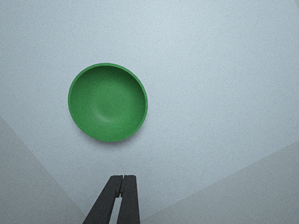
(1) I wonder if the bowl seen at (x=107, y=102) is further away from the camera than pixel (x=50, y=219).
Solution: no
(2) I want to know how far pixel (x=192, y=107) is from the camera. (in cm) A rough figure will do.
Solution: 22 centimeters
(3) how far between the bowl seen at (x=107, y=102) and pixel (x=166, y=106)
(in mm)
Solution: 85 millimeters
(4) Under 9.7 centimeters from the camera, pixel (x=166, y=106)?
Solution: no
